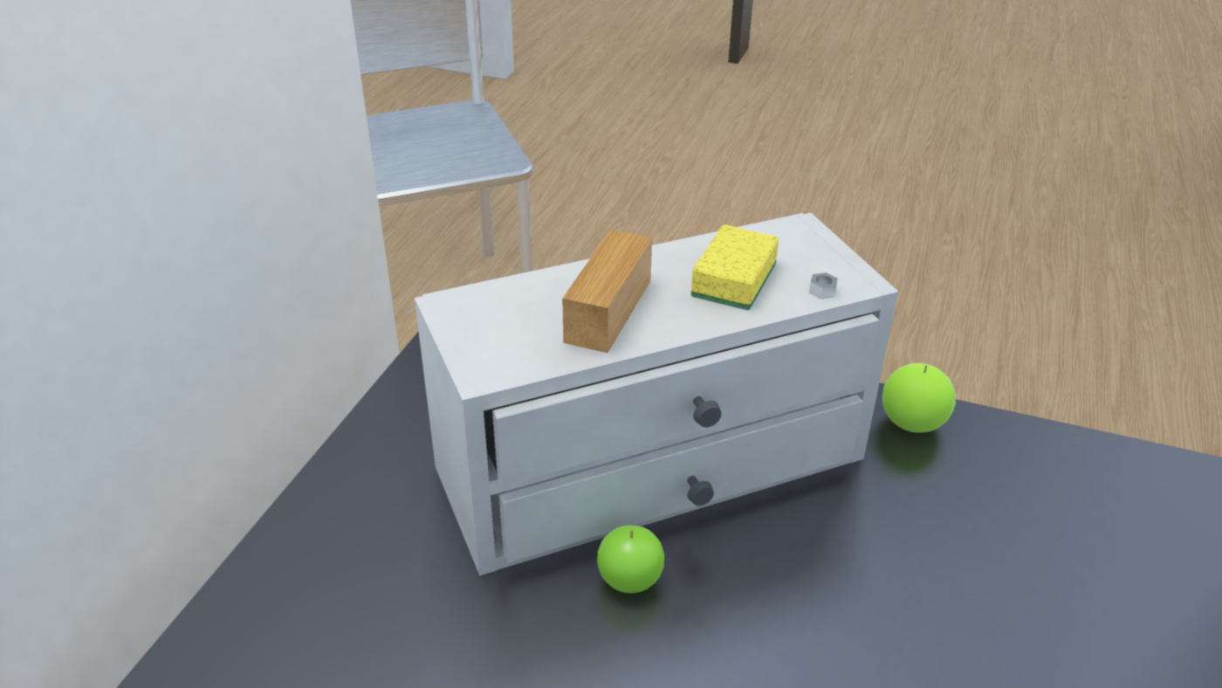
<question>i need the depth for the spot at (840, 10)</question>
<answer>4.58 m</answer>
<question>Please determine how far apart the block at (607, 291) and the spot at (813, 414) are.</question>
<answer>0.28 m</answer>
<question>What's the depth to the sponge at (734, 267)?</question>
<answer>1.04 m</answer>
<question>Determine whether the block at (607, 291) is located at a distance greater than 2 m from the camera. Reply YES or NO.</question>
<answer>NO</answer>
